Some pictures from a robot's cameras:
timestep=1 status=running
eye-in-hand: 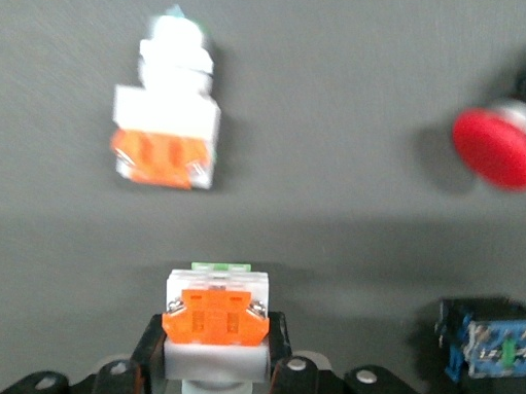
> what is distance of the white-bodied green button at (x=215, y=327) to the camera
Around 13.4 cm.
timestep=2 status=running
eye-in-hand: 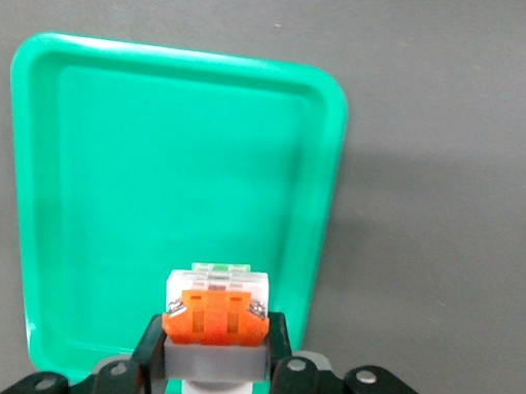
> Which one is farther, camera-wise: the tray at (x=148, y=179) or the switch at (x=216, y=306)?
That would be the tray.
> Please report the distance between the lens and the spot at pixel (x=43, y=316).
Around 37.5 cm.
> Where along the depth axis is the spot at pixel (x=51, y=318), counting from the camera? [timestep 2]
It's 38.3 cm away.
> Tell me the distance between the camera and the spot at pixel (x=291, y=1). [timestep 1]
About 17.2 cm from the camera.
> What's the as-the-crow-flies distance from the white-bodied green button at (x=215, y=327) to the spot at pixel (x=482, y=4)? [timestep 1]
About 17.4 cm apart.
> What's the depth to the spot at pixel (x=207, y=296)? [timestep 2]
It's 13.7 cm away.
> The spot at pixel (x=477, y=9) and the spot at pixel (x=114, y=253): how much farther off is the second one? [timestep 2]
Estimated 5.8 cm.
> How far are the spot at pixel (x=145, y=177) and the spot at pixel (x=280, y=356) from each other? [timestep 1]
They're about 8.3 cm apart.
